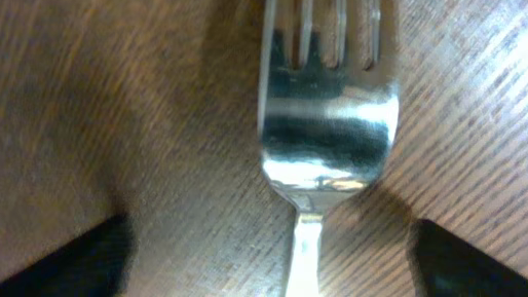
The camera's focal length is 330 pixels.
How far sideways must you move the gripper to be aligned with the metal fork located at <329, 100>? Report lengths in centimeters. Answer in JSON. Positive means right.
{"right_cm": 1.2}
